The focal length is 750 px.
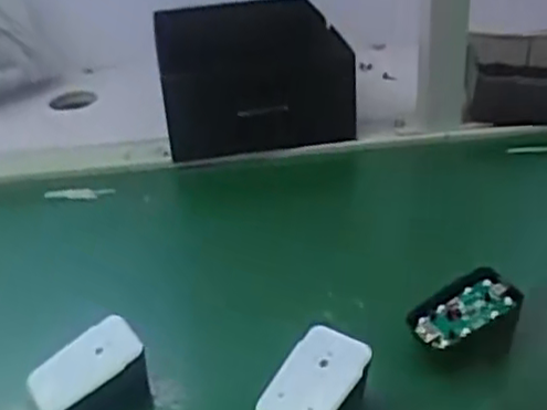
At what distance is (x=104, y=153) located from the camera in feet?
2.493

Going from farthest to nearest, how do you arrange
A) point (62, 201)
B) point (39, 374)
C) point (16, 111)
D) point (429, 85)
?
point (429, 85) → point (16, 111) → point (62, 201) → point (39, 374)

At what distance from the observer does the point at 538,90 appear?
74.0 cm

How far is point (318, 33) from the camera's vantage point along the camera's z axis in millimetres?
755

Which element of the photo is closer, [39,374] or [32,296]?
[39,374]

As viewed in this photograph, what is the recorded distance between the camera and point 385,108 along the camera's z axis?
101.9 centimetres

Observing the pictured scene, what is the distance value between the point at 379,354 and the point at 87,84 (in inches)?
21.95

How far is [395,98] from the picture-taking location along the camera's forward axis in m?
0.976

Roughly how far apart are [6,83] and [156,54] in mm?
241

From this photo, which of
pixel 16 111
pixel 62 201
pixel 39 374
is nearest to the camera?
pixel 39 374

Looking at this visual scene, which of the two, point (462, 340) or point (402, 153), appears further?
point (402, 153)

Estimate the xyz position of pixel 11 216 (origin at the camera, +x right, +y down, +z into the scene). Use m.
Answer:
(-0.248, 0.010, 0.706)

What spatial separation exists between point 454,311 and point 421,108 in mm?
609

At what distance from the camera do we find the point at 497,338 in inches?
18.90

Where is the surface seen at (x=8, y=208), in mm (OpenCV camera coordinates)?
(-249, 3, 698)

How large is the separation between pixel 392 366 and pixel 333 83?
1.225 feet

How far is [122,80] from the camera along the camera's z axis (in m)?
0.814

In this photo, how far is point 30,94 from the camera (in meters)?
0.856

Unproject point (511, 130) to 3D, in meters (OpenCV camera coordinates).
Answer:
(0.238, -0.074, 0.756)

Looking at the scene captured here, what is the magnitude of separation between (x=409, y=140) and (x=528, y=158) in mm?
118

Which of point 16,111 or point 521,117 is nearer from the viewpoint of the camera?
point 521,117

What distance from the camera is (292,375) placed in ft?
1.439

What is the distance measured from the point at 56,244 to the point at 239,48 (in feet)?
0.871
